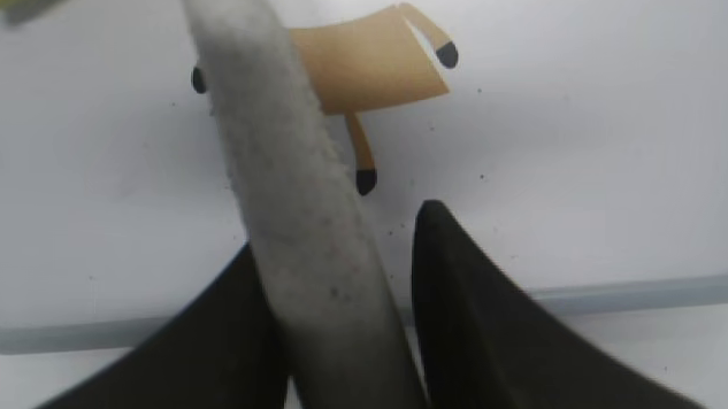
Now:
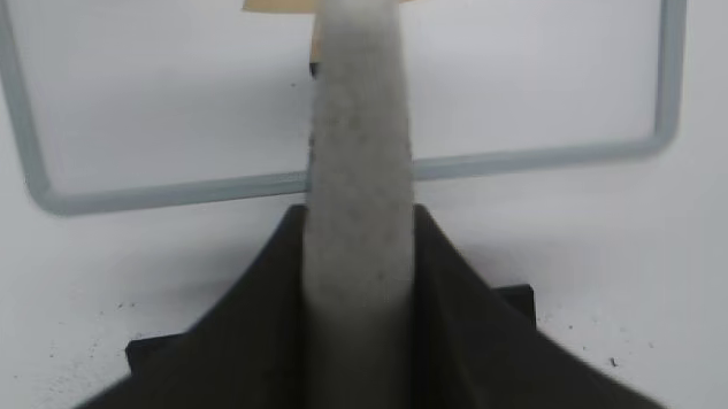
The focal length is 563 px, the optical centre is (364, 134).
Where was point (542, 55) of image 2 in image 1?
[588, 169]
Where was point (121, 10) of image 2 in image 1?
[58, 111]
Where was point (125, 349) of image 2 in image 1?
out of view
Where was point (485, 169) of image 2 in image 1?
hidden
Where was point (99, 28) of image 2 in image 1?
[32, 131]
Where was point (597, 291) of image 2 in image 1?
out of view
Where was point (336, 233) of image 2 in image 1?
moved
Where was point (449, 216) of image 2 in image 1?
hidden
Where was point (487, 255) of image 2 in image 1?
hidden
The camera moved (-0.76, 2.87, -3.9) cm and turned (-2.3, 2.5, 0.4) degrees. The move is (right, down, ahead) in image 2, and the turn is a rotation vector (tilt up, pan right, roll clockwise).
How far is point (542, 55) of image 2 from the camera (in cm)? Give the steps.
Same point in image 1: (588, 169)
Lens distortion: small
Without the rotation = (588, 169) rotated by (2.3, -2.5, -0.4) degrees = (560, 145)
Shift in y = 145 − 55 = 90 px
Pixels from centre = 145 − 134 = 11 px
Depth = (focal length × move down − pixels from centre × move ahead) ÷ shift = (563 × 2.87 − 11 × (-3.9)) ÷ 90 = (1615.81 − (-42.9)) ÷ 90 = 1658.71 ÷ 90 = 18.4 cm
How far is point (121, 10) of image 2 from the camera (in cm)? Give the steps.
Same point in image 1: (58, 111)
Lens distortion: small
Without the rotation = (58, 111) rotated by (2.3, -2.5, -0.4) degrees = (24, 90)
Shift in x = 24 − 121 = -97 px
Pixels from centre = 24 − 364 = -340 px
Depth = (focal length × move right − pixels from centre × move ahead) ÷ shift = (563 × (-0.76) − (-340) × (-3.9)) ÷ (-97) = (-427.88 − 1326) ÷ (-97) = -1753.88 ÷ (-97) = 18.1 cm
